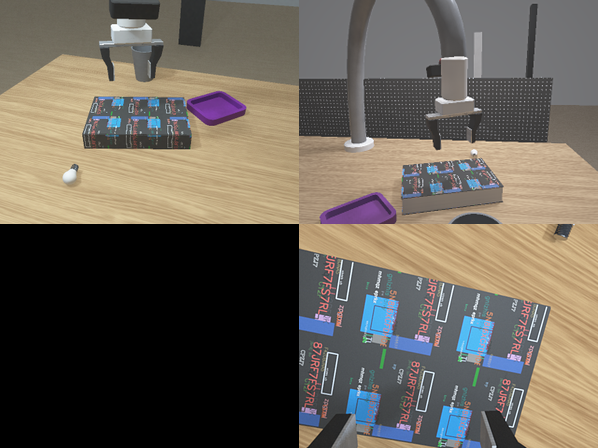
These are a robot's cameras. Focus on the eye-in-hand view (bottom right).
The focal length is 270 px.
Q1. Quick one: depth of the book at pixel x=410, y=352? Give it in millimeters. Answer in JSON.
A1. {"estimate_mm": 204}

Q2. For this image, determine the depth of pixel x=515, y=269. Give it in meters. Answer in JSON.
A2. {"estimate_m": 0.232}

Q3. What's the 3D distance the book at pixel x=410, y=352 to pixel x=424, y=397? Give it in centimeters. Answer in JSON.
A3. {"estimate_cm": 3.8}

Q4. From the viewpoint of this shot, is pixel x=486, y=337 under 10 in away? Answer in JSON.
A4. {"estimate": true}

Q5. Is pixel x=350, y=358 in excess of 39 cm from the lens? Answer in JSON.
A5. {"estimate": false}

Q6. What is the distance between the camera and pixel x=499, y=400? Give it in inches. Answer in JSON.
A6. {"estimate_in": 8.5}

